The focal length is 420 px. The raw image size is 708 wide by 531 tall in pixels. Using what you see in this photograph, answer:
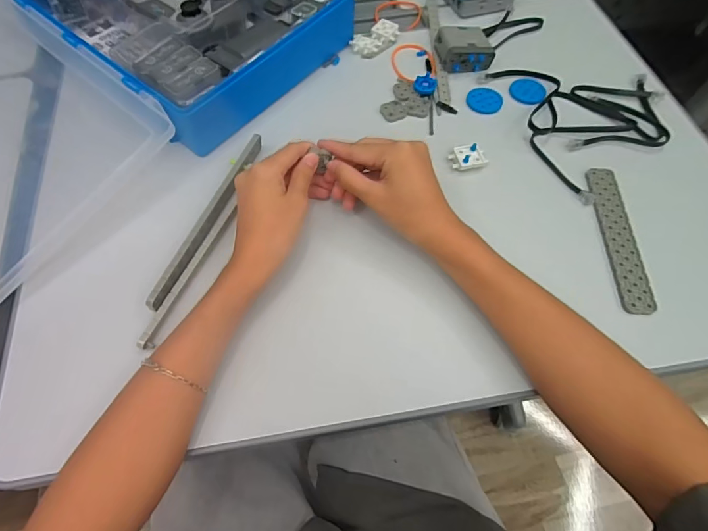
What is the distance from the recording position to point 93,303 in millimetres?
365

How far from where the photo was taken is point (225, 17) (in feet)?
1.534

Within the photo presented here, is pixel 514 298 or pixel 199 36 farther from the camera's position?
pixel 199 36

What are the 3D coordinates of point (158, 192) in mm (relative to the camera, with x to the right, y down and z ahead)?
(-194, -72, 395)

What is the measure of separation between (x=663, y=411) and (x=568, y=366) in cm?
5.7

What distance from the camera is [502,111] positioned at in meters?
0.474

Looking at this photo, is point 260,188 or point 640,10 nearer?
point 260,188

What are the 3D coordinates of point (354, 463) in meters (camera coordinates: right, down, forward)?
(-0.001, 0.205, 0.446)

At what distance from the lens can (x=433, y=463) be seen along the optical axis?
0.446 m

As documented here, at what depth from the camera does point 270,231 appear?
330 mm

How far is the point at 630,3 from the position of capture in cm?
121.5

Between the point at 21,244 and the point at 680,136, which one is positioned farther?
the point at 680,136

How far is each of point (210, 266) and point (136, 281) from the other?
0.082 meters

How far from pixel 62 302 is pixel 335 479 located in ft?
1.041

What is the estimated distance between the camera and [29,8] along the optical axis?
43.0 cm

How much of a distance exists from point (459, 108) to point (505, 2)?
195mm

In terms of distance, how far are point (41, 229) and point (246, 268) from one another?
21.9cm

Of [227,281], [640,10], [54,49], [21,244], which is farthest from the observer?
[640,10]

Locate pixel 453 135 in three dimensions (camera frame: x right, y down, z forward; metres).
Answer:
(0.105, -0.141, 0.460)

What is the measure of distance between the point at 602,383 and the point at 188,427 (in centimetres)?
28.5

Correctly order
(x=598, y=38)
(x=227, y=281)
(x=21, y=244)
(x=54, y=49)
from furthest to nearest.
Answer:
(x=598, y=38) → (x=54, y=49) → (x=21, y=244) → (x=227, y=281)

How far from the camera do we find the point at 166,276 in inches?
13.37

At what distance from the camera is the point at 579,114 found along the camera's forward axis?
0.469 meters
